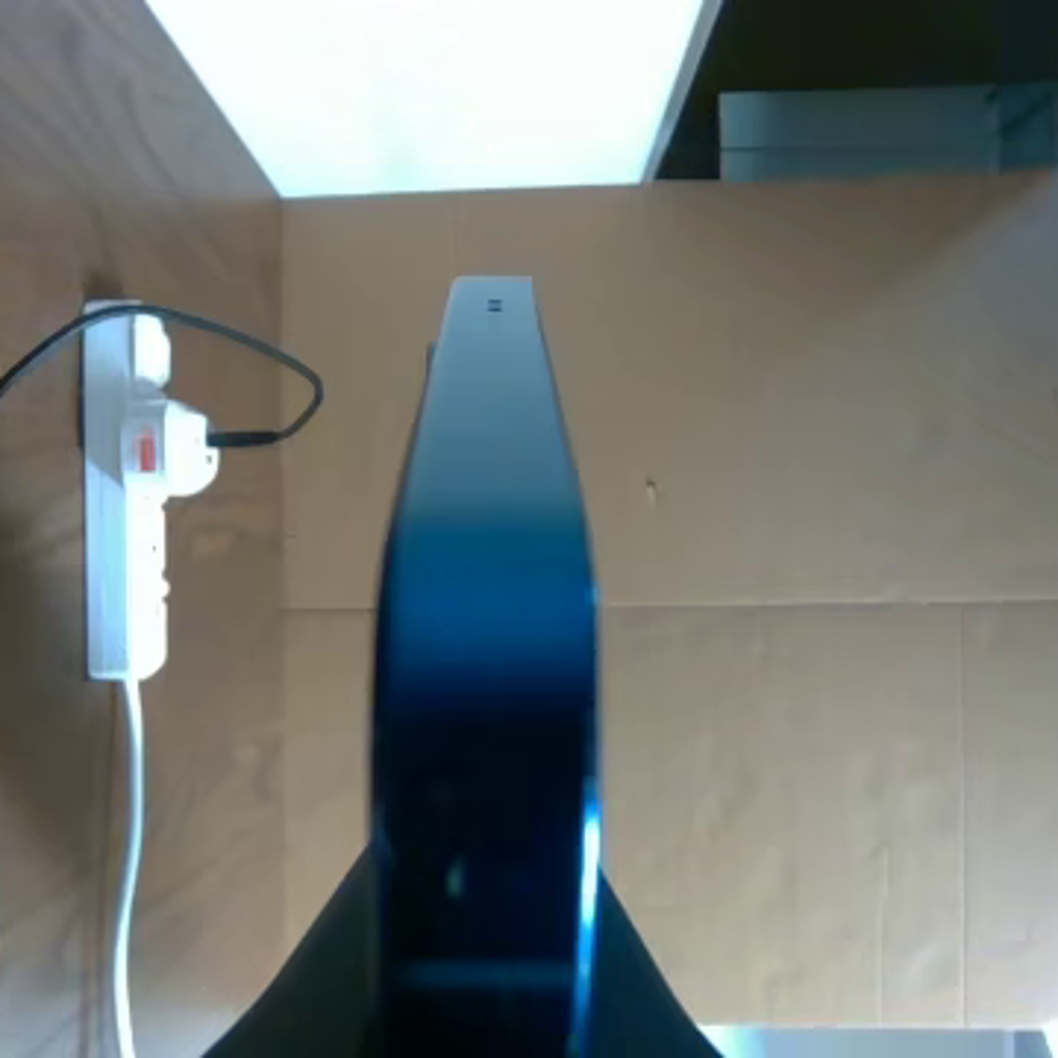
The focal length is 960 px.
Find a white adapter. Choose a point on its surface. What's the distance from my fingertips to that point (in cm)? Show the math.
Where the fingertips would meet: pixel (481, 867), depth ~ 9.5 cm
White adapter: pixel (142, 430), depth ~ 50.1 cm
Forward = object depth - fingertip depth = 50.1 - 9.5 = 40.6 cm
Right of the fingertips ~ -18.2 cm
Down from the fingertips ~ -8.6 cm
Distance = sqrt(forward**2 + right**2 + down**2) = sqrt(40.6**2 + (-18.2)**2 + (-8.6)**2) = 45.3 cm
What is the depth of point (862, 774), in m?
0.92
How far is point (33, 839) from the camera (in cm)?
46.1
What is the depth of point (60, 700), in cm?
49.4
